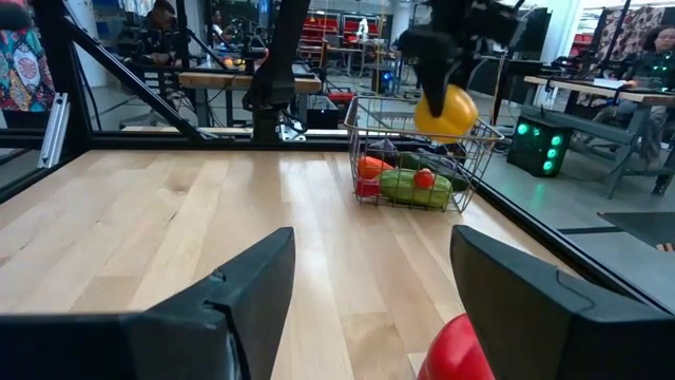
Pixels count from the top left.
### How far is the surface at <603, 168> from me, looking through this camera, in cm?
Around 348.9 centimetres.

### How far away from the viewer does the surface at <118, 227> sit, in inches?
Depth: 17.0 inches.

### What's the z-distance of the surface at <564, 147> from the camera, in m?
Close to 3.255 metres.

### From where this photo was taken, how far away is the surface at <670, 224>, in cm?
It's roughly 260.4 centimetres from the lens.

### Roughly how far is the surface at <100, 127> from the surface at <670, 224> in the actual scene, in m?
Roughly 3.618 metres in a straight line.

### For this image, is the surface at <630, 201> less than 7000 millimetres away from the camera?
Yes

